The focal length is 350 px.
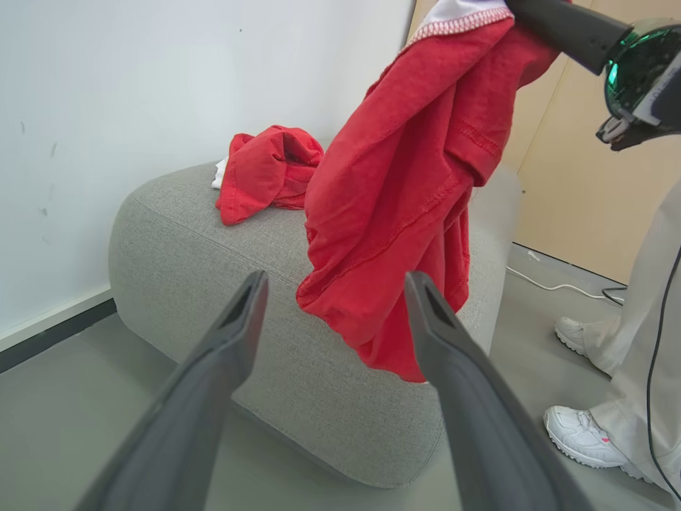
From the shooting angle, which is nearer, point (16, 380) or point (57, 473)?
point (57, 473)

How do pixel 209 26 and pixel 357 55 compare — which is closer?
pixel 209 26

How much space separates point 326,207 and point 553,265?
151.2 centimetres

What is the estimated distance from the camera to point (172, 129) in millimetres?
663

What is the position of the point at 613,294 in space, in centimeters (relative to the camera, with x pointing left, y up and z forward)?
(-105.5, -14.9, 130.2)

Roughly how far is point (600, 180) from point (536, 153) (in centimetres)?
24.9

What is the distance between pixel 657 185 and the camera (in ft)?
3.965

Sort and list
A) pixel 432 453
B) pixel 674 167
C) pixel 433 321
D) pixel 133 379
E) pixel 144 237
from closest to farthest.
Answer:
pixel 433 321 < pixel 432 453 < pixel 144 237 < pixel 133 379 < pixel 674 167

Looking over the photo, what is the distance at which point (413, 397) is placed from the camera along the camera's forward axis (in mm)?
367

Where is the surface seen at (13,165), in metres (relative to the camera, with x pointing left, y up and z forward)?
(0.456, 0.127, 0.455)

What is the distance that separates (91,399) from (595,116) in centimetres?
165.6

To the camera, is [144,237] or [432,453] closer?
[432,453]

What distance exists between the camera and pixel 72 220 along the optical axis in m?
0.555

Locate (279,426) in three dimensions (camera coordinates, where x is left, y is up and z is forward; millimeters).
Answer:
(83, -238, 461)

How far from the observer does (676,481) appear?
0.525 metres

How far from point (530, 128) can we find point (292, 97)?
0.948 metres

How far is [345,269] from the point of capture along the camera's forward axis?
0.260 meters

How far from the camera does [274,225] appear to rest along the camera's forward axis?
0.459 m

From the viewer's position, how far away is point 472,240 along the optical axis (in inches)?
21.66

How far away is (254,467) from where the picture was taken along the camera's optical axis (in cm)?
51.1

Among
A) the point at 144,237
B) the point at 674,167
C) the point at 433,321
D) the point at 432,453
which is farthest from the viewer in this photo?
the point at 674,167

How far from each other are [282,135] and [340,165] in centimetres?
24.0

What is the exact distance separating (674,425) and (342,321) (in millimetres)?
641
